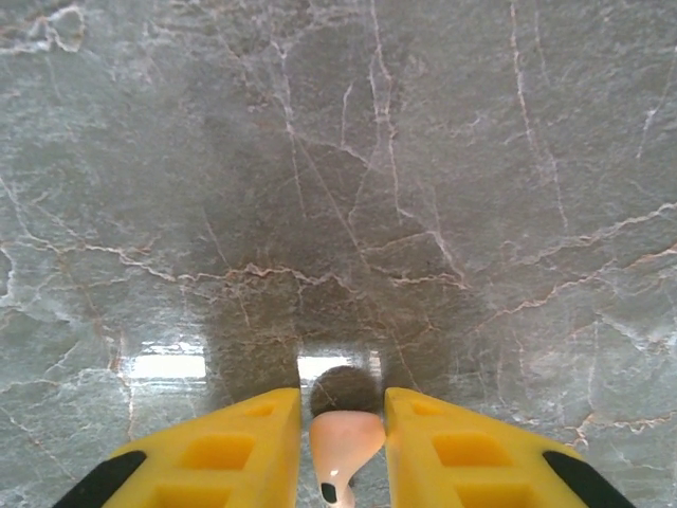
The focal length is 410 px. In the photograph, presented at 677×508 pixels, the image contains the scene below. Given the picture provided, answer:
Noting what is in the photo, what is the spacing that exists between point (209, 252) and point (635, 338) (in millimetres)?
95

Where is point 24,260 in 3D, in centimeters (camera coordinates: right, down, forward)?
(-6.0, 0.2, 7.7)

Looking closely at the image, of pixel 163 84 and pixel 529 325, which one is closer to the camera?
pixel 163 84

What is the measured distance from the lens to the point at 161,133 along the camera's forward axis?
0.231ft

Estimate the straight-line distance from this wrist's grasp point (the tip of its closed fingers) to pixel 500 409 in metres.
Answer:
0.038

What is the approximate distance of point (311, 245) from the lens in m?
0.080

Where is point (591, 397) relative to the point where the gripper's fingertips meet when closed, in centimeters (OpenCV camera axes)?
(5.9, 0.0, 0.5)

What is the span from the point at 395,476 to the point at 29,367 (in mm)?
78

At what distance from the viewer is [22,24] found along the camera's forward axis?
63 millimetres

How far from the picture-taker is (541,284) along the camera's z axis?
0.282ft

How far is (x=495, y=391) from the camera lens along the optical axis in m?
0.096

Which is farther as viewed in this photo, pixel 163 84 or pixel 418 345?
pixel 418 345

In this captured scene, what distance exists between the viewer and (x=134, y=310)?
8.2 cm

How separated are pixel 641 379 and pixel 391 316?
6.4 cm

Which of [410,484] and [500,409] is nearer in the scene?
[410,484]

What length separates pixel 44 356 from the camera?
8.4 cm

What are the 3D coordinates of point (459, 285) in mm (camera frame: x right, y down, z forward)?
(24, 7, 85)

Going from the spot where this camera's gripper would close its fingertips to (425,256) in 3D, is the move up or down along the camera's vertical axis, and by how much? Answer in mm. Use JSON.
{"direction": "up", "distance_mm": 34}

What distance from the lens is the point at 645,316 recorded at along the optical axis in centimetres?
9.1

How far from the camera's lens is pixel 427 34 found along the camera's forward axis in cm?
6.8

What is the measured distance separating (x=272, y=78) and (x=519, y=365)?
0.260 ft

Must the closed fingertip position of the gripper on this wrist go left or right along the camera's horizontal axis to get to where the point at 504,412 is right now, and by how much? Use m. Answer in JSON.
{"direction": "right", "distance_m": 0.038}

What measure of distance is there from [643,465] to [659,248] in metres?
0.063

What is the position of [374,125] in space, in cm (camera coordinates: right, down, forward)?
(0.6, -2.2, 7.2)

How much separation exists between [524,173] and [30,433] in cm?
11.8
